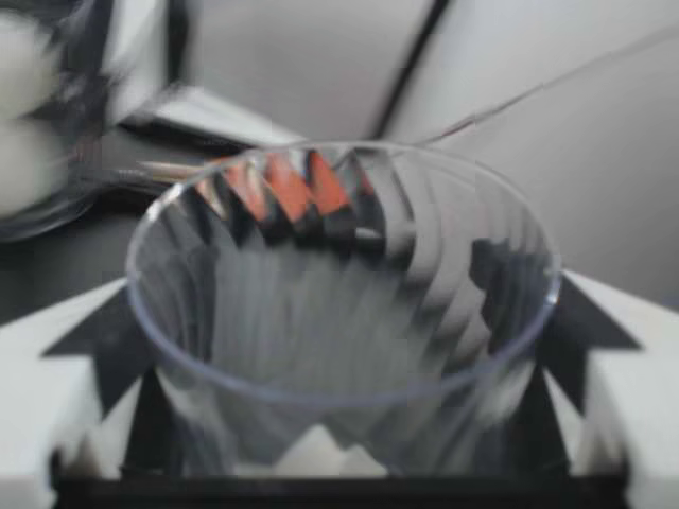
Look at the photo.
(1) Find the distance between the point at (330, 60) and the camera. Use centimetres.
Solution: 91.6 centimetres
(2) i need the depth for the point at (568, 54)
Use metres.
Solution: 0.777 metres
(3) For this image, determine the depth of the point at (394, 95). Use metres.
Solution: 0.894 metres
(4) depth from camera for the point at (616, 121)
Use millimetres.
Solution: 787 millimetres
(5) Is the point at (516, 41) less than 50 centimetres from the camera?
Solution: no
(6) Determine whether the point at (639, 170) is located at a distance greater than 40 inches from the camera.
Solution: no
